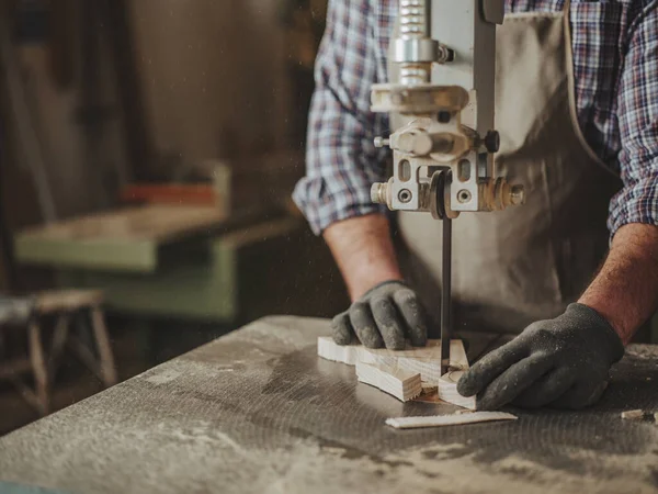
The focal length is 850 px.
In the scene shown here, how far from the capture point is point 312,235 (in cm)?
220

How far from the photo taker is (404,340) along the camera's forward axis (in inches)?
55.5

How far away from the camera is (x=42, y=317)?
4.15 metres

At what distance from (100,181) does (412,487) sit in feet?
14.1

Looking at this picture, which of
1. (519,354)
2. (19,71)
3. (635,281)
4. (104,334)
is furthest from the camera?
(19,71)

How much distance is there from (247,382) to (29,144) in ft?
11.5

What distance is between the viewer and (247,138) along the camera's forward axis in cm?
556

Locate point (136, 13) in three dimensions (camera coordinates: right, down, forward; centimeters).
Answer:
(-114, -137, 504)

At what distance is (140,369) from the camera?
13.0ft

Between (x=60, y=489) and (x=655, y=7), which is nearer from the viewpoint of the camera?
(x=60, y=489)

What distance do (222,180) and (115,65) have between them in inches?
47.7

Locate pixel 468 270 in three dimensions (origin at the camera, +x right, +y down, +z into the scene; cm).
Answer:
(30, 5, 180)

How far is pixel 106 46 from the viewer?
488 cm

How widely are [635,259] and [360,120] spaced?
2.22 feet

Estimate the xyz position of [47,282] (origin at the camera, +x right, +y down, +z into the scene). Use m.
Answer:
(-1.48, 0.19, 4.48)

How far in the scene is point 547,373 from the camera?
119 centimetres

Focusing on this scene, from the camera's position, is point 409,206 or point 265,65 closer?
point 409,206

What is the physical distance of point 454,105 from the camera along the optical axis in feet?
3.62

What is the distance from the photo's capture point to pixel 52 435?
3.61 ft

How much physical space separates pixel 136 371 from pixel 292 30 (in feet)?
7.60

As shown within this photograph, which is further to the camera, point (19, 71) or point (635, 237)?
point (19, 71)

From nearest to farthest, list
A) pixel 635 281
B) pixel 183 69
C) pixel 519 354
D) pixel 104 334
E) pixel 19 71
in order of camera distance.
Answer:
pixel 519 354 < pixel 635 281 < pixel 104 334 < pixel 19 71 < pixel 183 69

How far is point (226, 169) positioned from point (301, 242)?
538 mm
